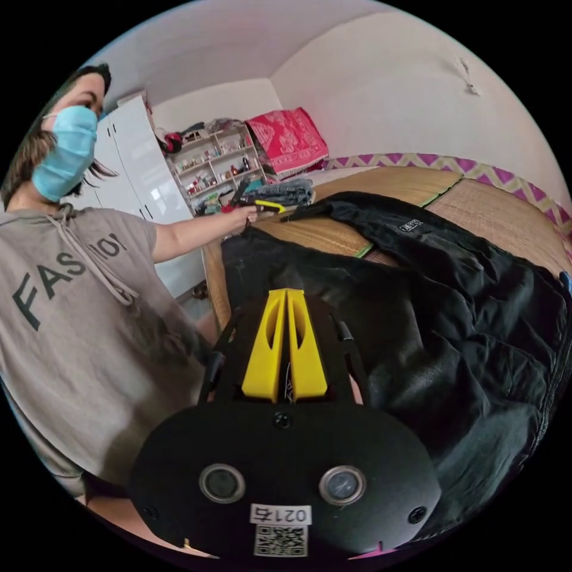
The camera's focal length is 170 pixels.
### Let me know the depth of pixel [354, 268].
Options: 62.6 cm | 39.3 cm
39.3 cm

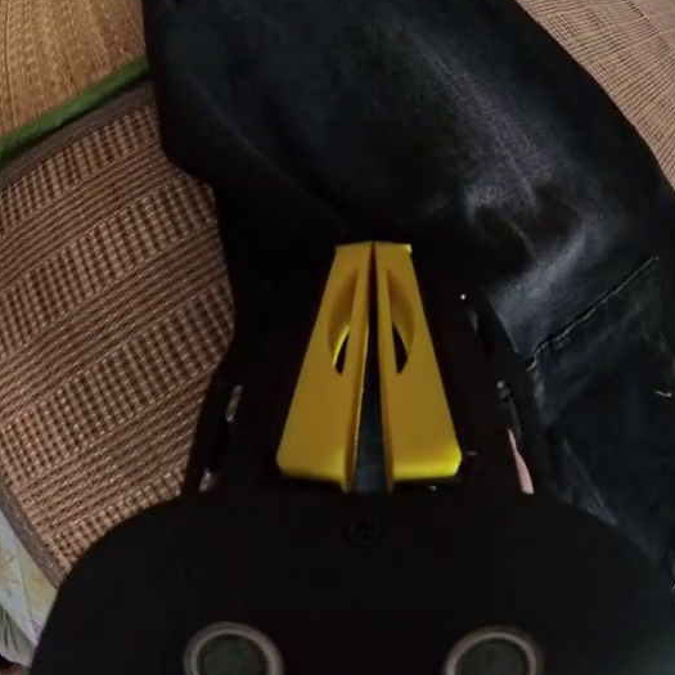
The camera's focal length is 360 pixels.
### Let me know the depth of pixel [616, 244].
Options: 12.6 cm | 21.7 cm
21.7 cm

